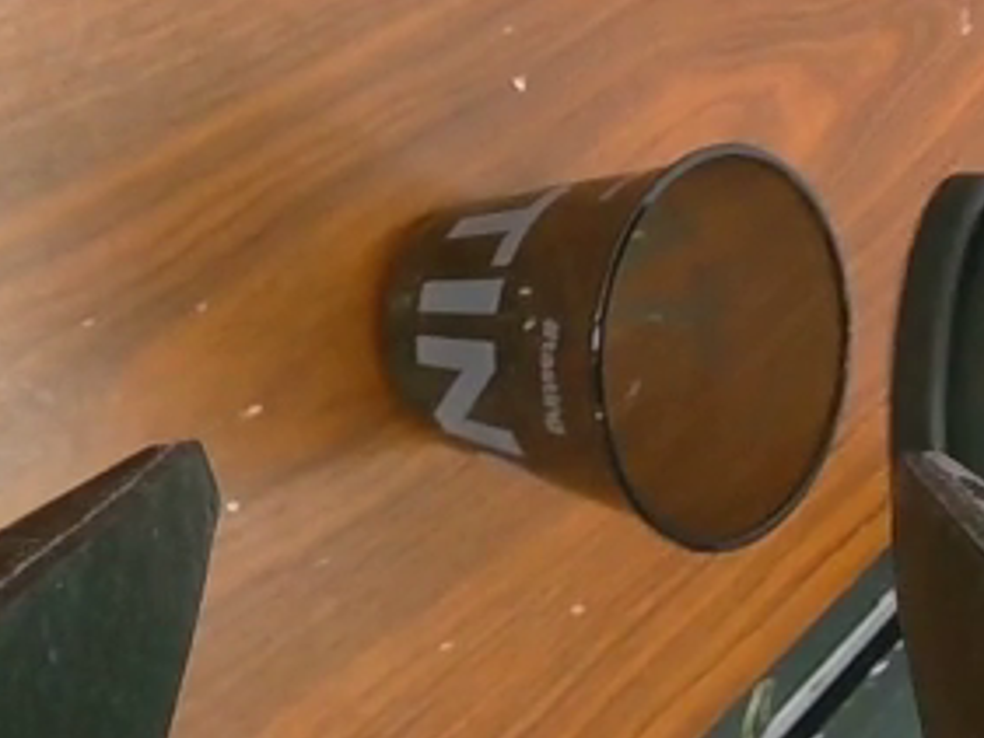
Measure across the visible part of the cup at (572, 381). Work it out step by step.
Real size ≈ 10.7 cm
Opposite edges: (416, 417), (850, 318)
Size in the image = sqrt((850 - 416)^2 + (417 - 318)^2) = 445 px
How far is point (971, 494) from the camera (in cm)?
12.5
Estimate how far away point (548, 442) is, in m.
0.290
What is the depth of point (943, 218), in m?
0.239
